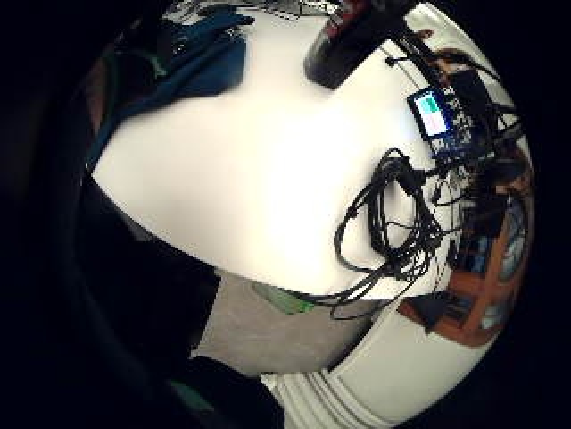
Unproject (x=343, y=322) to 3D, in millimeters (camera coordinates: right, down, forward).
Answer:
(524, 1133, 988)

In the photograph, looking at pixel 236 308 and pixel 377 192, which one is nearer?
pixel 377 192

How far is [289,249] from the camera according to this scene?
0.14 meters

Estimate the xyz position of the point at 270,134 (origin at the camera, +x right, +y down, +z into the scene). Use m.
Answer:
(-0.021, -0.077, 0.133)

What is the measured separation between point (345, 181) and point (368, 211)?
5.3cm

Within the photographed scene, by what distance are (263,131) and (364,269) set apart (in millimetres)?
201

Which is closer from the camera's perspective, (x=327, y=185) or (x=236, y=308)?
(x=327, y=185)

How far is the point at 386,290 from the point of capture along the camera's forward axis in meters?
0.19

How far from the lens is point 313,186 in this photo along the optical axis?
0.14 metres

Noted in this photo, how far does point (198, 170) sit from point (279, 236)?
0.350ft

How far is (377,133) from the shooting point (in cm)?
17.0

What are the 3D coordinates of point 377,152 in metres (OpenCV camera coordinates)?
(0.129, -0.079, 0.168)

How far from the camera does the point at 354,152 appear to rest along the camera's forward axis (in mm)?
156

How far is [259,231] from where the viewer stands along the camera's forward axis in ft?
0.44

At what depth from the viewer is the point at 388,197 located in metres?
0.18

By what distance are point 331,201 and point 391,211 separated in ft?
0.40

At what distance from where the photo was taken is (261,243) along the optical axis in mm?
134

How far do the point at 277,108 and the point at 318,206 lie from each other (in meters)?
0.12

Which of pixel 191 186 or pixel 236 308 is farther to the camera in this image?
pixel 236 308

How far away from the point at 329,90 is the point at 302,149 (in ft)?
0.39

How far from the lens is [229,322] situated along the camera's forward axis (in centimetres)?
83.6
